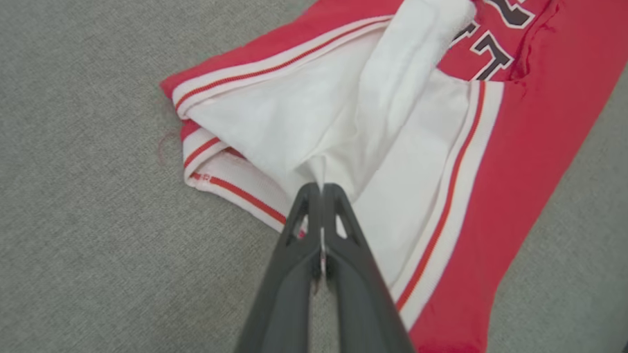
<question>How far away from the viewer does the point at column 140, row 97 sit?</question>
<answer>Approx. 19.8 centimeters</answer>
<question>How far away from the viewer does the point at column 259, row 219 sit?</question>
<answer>Approx. 18.1 centimeters</answer>
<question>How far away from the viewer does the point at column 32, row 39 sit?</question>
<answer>Approx. 20.8 centimeters</answer>
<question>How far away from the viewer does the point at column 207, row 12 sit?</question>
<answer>Approx. 22.4 centimeters</answer>
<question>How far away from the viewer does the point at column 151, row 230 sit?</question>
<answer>Approx. 17.5 centimeters</answer>
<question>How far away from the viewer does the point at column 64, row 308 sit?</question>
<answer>Approx. 16.0 centimeters</answer>
